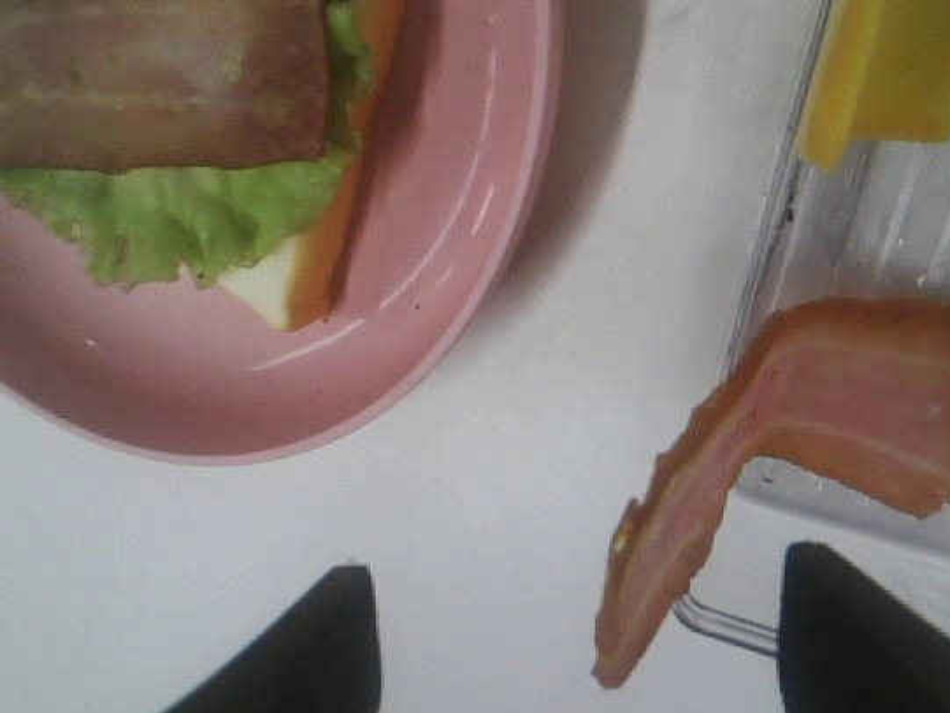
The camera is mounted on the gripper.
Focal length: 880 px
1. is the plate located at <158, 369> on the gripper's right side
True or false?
False.
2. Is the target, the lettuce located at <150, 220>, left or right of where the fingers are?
Left.
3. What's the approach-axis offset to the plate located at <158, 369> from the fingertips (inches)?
5.2 in.
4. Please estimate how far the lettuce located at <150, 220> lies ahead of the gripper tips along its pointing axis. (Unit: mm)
114 mm.
